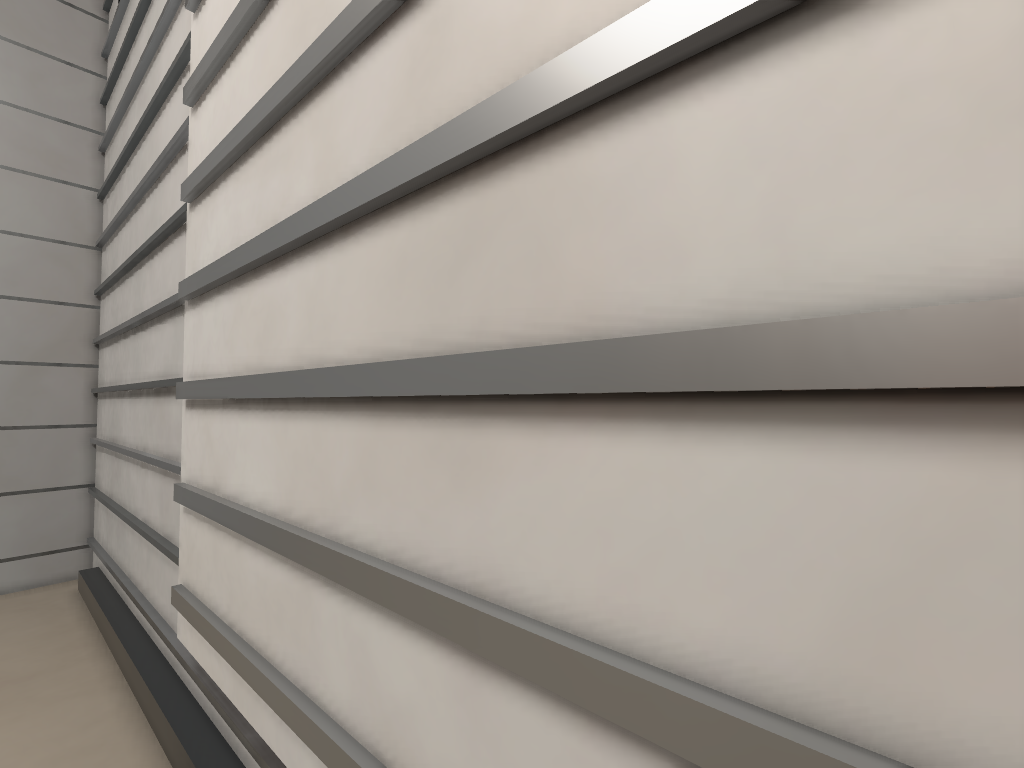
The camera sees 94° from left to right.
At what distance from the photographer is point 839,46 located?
21.0cm

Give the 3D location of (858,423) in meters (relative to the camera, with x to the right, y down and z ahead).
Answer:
(0.147, 0.017, 0.202)

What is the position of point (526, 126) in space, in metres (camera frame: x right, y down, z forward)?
(0.010, -0.173, 0.319)

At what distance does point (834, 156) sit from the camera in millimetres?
210

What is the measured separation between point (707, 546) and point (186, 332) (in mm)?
949

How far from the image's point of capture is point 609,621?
27.9cm

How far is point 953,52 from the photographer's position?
185 millimetres

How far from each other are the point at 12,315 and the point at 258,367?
5.092 feet

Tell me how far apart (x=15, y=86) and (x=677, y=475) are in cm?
235.9

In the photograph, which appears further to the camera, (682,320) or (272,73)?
(272,73)

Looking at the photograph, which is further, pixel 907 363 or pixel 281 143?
pixel 281 143

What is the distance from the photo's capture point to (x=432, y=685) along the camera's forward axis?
38.3 cm

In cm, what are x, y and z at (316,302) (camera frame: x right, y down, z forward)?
(-21.9, -9.1, 53.3)

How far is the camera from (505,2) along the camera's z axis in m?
0.348

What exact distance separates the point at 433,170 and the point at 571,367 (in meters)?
0.211

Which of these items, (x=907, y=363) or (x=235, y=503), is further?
(x=235, y=503)

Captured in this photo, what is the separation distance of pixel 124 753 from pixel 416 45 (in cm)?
117.0

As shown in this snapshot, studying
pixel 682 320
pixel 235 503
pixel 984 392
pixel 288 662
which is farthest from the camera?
pixel 235 503

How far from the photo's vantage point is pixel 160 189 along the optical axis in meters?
1.148

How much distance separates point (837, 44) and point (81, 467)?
2.206 m

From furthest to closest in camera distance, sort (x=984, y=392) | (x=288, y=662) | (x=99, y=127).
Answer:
(x=99, y=127) > (x=288, y=662) > (x=984, y=392)

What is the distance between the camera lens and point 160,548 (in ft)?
3.263

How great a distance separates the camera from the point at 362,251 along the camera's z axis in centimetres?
47.1
